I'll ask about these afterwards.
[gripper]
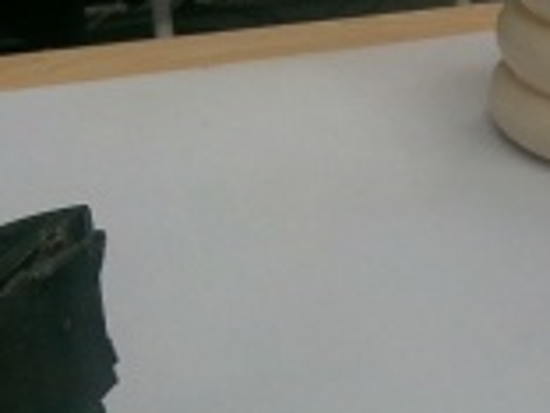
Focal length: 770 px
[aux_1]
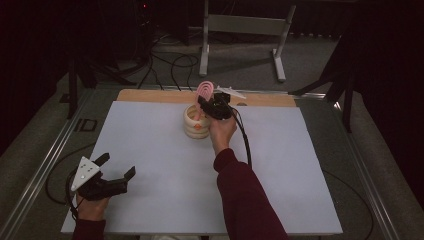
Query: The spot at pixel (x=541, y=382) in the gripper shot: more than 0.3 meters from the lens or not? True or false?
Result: false
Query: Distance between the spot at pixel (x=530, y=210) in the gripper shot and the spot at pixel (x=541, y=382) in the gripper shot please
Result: ~0.101 meters
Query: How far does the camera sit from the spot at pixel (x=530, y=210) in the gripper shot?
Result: ~0.316 meters
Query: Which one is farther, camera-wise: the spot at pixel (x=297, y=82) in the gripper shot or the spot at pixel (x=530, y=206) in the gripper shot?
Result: the spot at pixel (x=297, y=82) in the gripper shot
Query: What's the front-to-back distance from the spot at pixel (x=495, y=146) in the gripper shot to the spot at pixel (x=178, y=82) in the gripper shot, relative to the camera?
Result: ~0.065 meters
